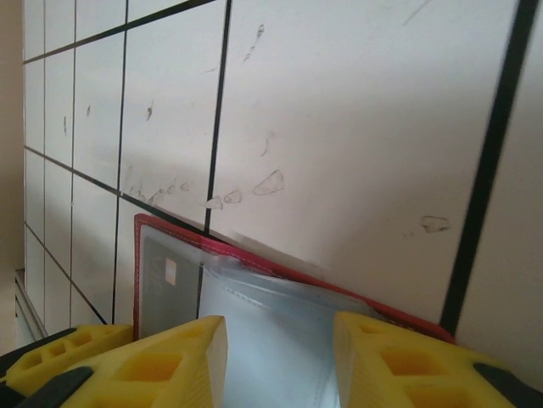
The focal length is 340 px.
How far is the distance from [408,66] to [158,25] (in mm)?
139

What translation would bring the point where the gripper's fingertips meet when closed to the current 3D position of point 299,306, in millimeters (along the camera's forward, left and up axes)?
(10, -7, 4)

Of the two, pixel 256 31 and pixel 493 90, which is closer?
pixel 493 90

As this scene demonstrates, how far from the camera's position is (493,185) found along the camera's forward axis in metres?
0.072

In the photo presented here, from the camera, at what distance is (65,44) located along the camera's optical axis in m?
0.283

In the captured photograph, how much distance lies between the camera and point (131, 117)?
197 millimetres

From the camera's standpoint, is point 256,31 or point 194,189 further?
point 194,189

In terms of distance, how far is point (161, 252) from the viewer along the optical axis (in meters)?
0.160

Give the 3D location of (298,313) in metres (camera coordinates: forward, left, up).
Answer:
(0.104, -0.008, -0.033)

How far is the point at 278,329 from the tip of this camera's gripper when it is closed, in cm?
1.7

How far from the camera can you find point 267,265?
120mm

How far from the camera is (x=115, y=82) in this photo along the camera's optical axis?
211 mm

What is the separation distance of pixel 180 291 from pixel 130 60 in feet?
0.454

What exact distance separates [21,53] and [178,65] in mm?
392

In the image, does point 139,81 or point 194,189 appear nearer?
point 194,189

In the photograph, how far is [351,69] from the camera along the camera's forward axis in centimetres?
9.4

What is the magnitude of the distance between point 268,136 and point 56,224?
0.304 m

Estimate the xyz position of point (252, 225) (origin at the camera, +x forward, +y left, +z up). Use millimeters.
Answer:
(127, 7, -7)

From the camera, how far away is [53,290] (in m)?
0.351

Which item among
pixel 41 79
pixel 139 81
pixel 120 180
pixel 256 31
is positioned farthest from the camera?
pixel 41 79

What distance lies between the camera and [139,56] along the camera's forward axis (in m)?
0.186

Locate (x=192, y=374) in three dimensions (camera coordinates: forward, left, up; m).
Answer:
(0.062, 0.015, -0.031)

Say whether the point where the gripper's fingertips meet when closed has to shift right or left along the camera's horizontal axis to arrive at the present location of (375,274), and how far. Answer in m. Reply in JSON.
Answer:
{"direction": "right", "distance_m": 0.027}

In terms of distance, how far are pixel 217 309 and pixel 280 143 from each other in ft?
0.224

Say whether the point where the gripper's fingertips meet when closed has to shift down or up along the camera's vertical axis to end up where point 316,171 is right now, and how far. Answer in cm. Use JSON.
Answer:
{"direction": "up", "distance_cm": 4.6}

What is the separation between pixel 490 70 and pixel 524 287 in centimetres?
4.6

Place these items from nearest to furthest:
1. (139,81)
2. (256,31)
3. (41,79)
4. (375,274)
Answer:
1. (375,274)
2. (256,31)
3. (139,81)
4. (41,79)
